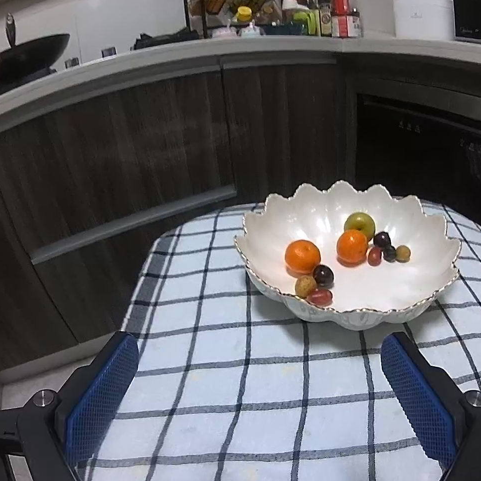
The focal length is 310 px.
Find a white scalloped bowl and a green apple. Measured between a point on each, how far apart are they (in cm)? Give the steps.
White scalloped bowl: at (394, 293), depth ≈ 34.9 cm
Green apple: at (359, 223), depth ≈ 41.8 cm
Offset across the image ≈ 9.3 cm
Depth offset = 41.8 - 34.9 = 6.9 cm
Distance = √(offset across the image² + depth offset²) = √(9.3² + 6.9²) = 11.6 cm
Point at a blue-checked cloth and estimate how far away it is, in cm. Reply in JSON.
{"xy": [263, 389], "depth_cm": 27.0}
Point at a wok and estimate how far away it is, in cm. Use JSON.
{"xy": [28, 53], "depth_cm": 51.6}
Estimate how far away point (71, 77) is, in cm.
47.3
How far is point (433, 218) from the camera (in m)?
0.381
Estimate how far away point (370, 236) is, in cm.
42.1
